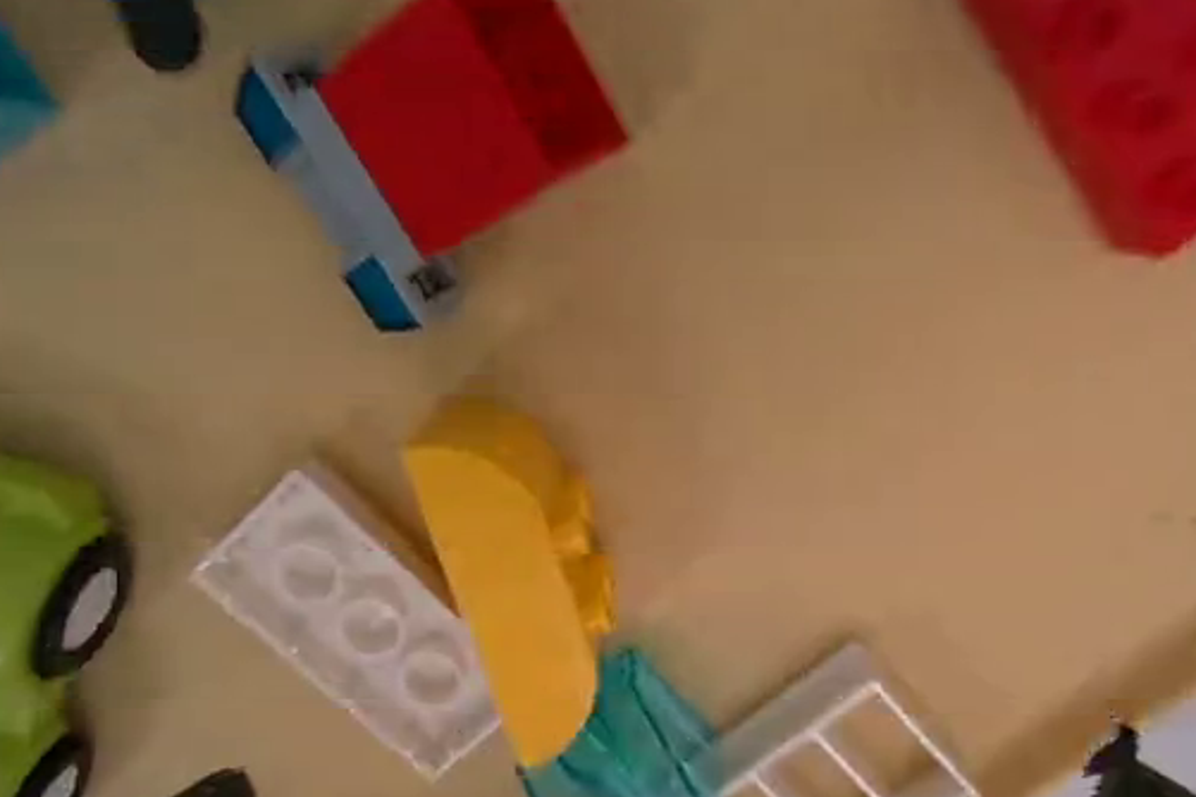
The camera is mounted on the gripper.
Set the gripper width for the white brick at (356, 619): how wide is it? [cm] 3.1 cm, roughly.
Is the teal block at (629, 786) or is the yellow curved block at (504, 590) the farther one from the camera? It's the teal block.
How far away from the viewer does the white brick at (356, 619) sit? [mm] The camera is 184 mm from the white brick at (356, 619).
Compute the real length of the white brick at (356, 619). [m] Maybe 0.064 m.
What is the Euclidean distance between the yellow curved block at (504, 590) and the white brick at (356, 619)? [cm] Best guess: 4.1 cm.
